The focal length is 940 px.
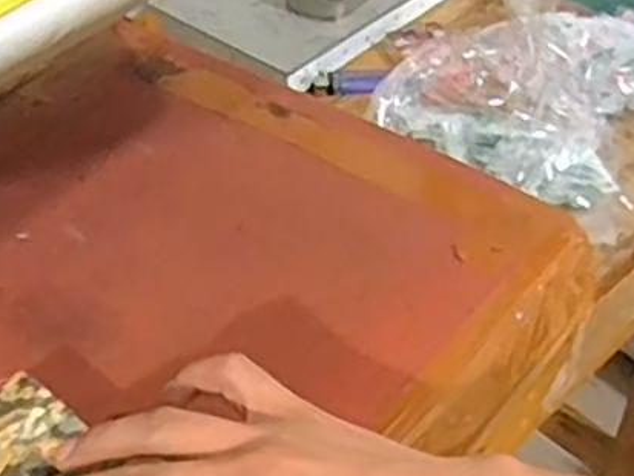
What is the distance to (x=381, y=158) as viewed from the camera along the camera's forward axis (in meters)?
0.572

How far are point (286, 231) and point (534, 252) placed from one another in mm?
136

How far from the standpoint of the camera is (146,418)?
1.192 ft

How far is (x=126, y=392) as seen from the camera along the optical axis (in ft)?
1.490

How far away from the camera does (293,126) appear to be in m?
0.591

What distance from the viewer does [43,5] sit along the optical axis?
22.8cm

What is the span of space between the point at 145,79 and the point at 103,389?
0.860 feet

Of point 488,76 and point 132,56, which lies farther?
point 488,76

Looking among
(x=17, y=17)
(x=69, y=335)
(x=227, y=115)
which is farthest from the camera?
(x=227, y=115)

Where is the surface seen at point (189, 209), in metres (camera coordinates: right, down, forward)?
(-0.074, -0.017, 0.549)

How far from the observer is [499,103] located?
0.770m

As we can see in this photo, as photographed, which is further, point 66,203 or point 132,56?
point 132,56

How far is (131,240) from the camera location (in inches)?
20.96

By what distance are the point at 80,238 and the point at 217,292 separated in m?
0.094

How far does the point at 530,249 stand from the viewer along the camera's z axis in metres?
0.511

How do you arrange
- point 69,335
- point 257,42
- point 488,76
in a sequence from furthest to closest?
point 257,42 → point 488,76 → point 69,335

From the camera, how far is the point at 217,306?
19.45 inches

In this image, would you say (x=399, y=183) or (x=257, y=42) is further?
(x=257, y=42)

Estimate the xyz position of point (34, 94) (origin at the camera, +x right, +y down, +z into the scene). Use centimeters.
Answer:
(-19.2, -9.8, 63.6)

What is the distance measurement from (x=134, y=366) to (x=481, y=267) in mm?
186

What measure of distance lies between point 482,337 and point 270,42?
1.694 feet

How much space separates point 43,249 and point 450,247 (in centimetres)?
22.7

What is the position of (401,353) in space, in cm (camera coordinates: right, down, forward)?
(4.1, 5.6, 46.2)
